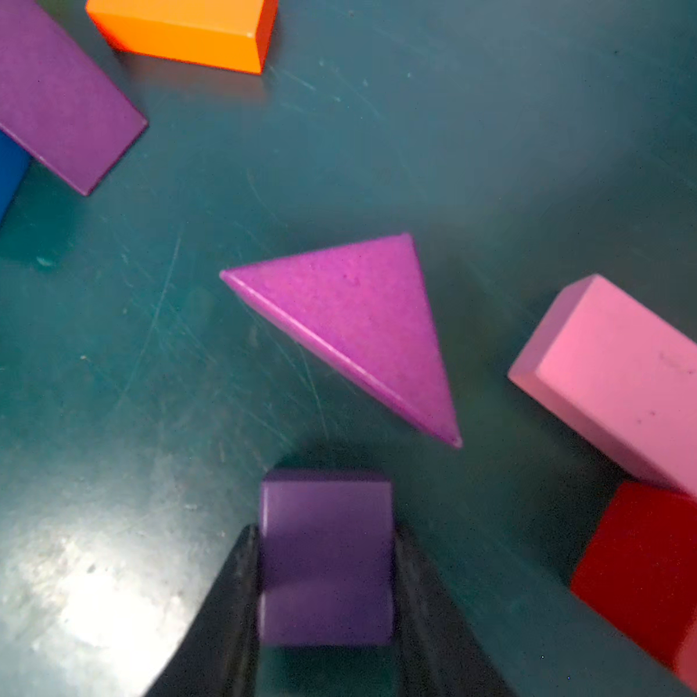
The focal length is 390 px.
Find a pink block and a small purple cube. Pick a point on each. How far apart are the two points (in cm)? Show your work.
Pink block: pixel (647, 395), depth ≈ 8.8 cm
Small purple cube: pixel (326, 524), depth ≈ 8.5 cm
Difference across the image ≈ 7.7 cm
Depth difference = 8.8 − 8.5 = 0.3 cm
Distance = √(difference across the image² + depth difference²) = √(7.7² + 0.3²) = 7.7 cm
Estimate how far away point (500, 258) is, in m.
0.110
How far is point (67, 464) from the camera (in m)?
0.103
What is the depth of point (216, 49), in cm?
11.5
